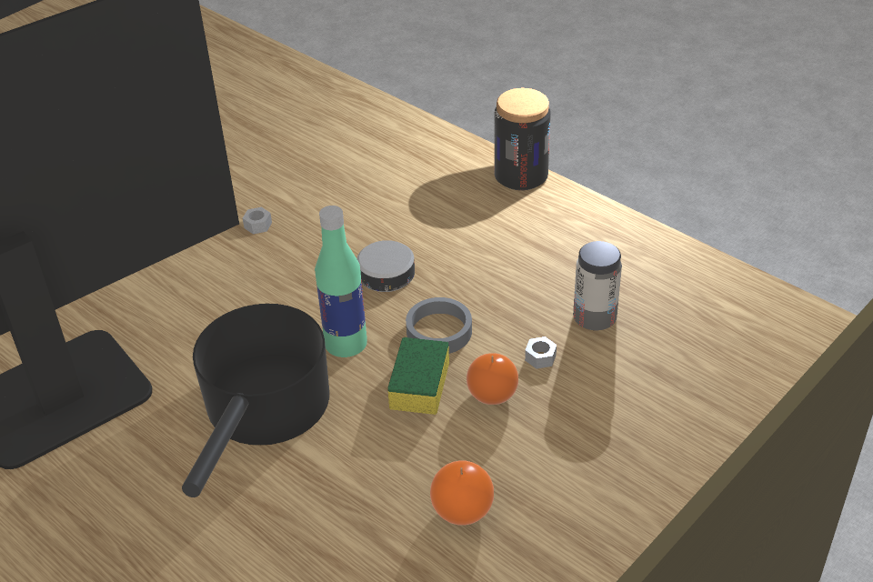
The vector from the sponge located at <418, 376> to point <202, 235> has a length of 0.35m.
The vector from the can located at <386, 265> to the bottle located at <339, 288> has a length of 0.18m.
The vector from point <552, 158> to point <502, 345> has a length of 1.43m.
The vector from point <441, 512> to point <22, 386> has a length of 0.62m.
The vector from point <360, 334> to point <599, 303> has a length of 0.33m.
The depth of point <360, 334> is 1.62m.
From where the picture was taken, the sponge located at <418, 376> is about 1.55m away.
